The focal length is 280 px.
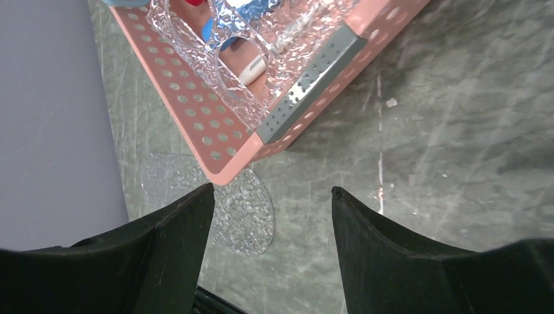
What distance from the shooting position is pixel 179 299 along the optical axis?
0.101 m

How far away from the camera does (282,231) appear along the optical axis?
0.294 m

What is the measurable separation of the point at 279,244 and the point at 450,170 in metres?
0.182

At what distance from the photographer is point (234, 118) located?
10.27 inches

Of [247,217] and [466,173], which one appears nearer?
[466,173]

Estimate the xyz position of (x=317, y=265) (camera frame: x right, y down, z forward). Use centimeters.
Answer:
(3.4, 10.6, 27.3)

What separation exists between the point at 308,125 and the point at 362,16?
13.3cm

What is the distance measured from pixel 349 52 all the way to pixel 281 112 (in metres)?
0.048

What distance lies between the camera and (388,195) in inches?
8.49

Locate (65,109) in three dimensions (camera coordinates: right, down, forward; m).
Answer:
(-0.405, -0.086, 0.525)

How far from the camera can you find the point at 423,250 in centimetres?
6.6

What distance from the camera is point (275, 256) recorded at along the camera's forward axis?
0.308 metres

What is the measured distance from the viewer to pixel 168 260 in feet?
0.297

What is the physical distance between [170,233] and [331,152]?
0.555ft

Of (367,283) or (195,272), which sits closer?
(367,283)

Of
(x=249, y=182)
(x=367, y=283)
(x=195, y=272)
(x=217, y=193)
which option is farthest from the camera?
(x=217, y=193)

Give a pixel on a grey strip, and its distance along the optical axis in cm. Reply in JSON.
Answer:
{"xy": [314, 81], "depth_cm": 14.2}

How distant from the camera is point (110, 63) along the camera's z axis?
47.8cm
